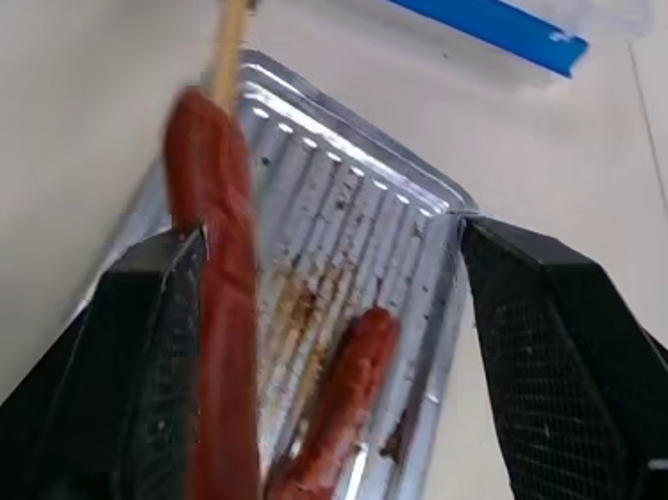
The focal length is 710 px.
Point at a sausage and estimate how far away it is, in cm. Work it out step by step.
Pixel: (304, 488)
Edge pixels: (315, 413), (360, 435)
Span in pixels = sqrt((360 - 315)**2 + (435 - 413)**2) = 50 px
Real span ~ 1.8 cm
Depth = focal length * real span / span in pixels = 710 * 1.8 / 50 = 25.6 cm
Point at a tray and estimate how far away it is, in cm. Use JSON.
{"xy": [359, 220], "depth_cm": 30.1}
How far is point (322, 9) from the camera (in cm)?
36.4
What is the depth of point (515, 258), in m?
0.08
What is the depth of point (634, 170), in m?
0.40
